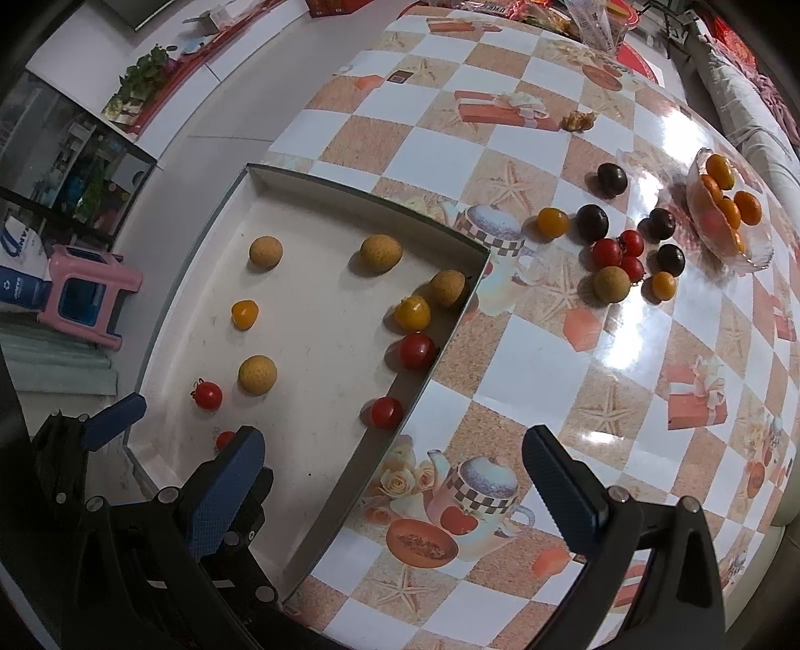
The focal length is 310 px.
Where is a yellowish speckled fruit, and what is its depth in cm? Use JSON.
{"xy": [256, 373], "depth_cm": 19.0}
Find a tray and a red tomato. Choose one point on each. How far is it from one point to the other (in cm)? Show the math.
Tray: pixel (326, 330), depth ≈ 21.0 cm
Red tomato: pixel (387, 409), depth ≈ 18.1 cm
Gap in the image plane ≈ 6.5 cm
Depth gap = 21.0 - 18.1 = 2.9 cm
Distance = sqrt(gap in the image plane^2 + depth gap^2) = sqrt(6.5^2 + 2.9^2) = 7.1 cm
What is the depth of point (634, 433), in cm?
16.7
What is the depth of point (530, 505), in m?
0.175
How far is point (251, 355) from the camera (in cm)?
21.7
